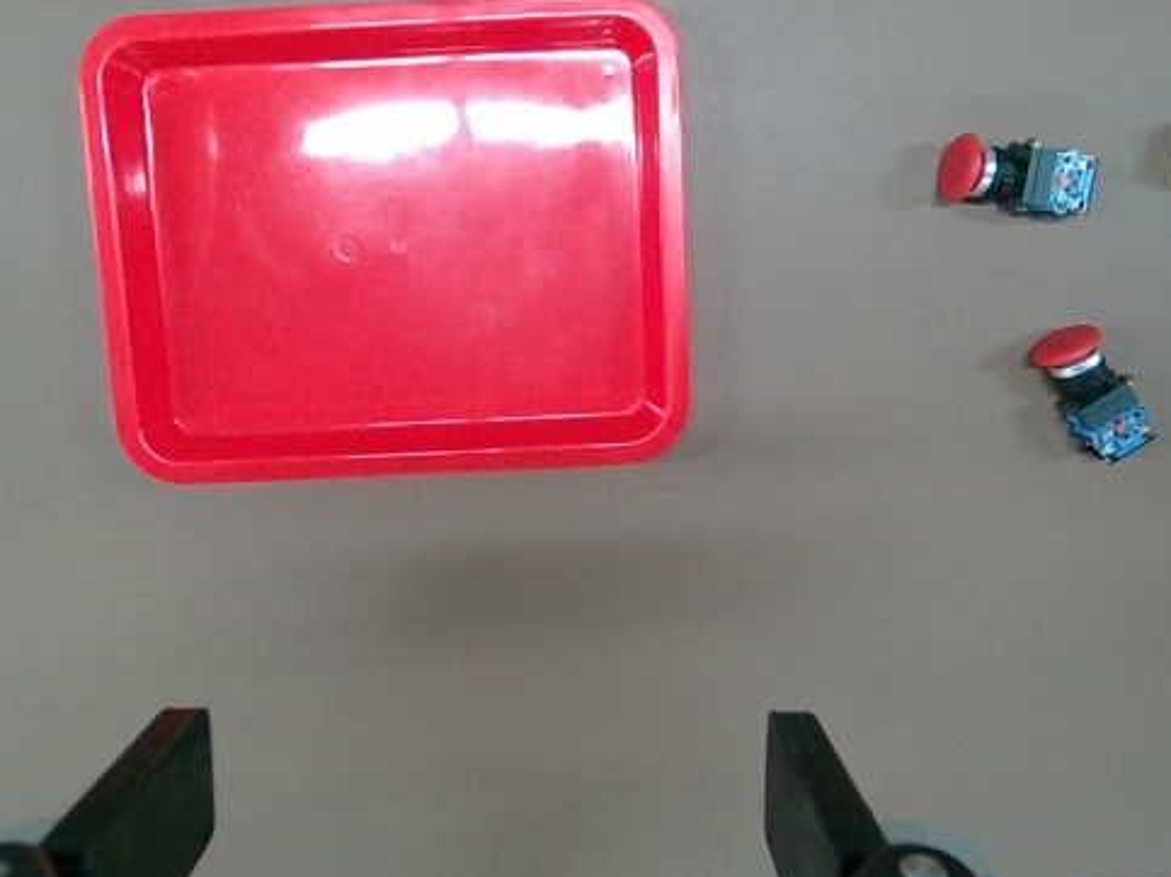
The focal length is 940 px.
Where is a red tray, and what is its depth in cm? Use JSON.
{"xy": [389, 221], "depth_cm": 55.1}
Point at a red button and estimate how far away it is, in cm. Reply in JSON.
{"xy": [1067, 347], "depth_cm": 54.1}
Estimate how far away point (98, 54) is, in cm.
50.6
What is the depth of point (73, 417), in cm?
56.7
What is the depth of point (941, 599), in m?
0.586
